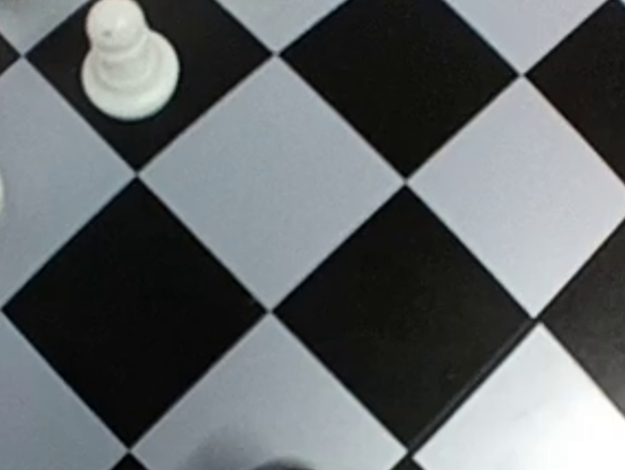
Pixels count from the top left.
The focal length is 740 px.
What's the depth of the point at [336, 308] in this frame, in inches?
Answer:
approx. 4.7in
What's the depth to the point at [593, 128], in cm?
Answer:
approx. 13.0cm
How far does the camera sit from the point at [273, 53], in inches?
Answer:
approx. 5.0in
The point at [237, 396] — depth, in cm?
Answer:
approx. 11.4cm
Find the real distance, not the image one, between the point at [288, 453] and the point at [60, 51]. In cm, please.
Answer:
approx. 7.9cm
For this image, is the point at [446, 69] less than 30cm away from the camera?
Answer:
yes
